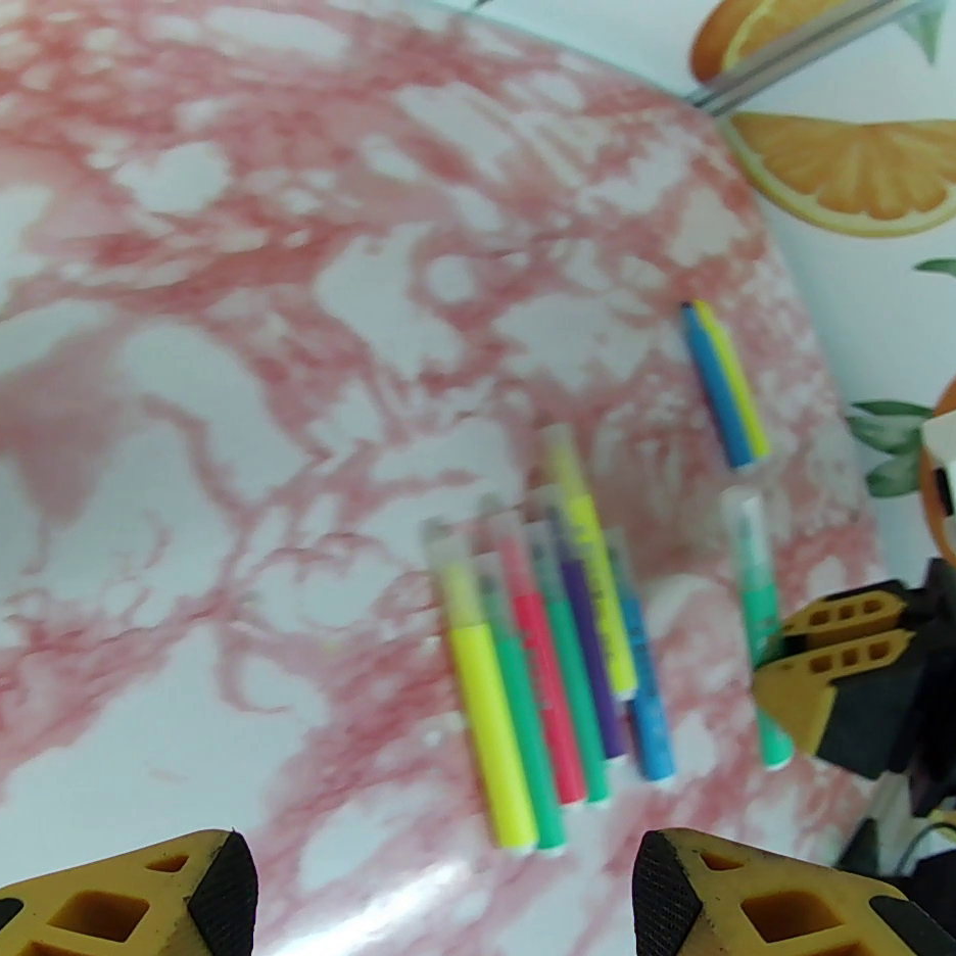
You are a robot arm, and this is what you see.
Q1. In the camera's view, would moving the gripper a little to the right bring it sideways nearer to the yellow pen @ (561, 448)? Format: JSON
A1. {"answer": "yes"}

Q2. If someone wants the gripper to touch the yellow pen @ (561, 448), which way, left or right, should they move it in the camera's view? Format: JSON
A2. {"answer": "right"}

